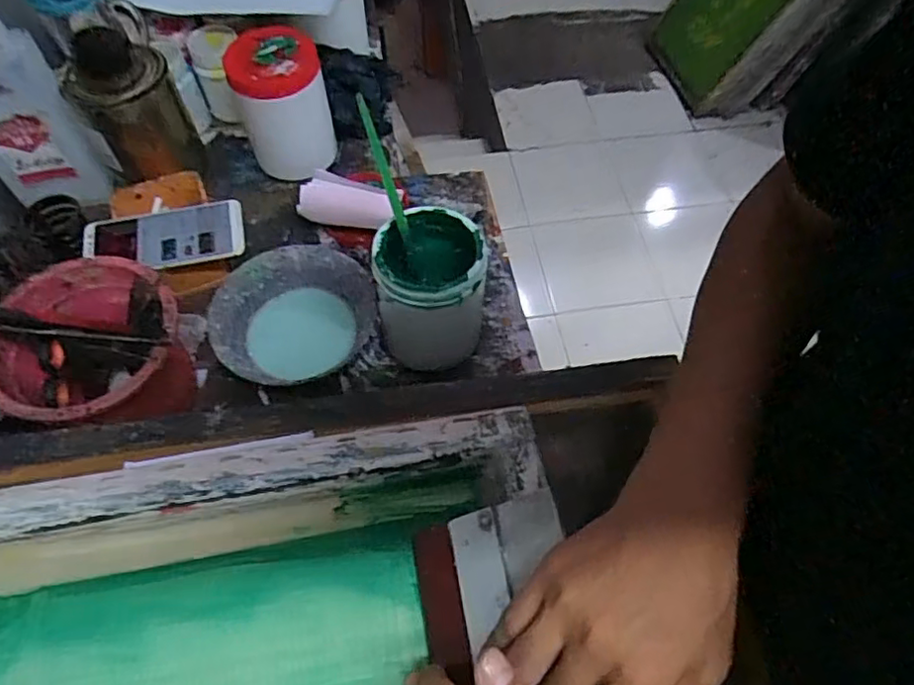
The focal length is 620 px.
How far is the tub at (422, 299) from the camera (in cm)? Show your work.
Endpoints: (429, 205), (429, 371)
Actual size ≈ 16.0 cm
Apparent size = 371 − 205 = 166 px
Distance = focal length × actual size / apparent size = 620 × 16.0 / 166 = 59.8 cm
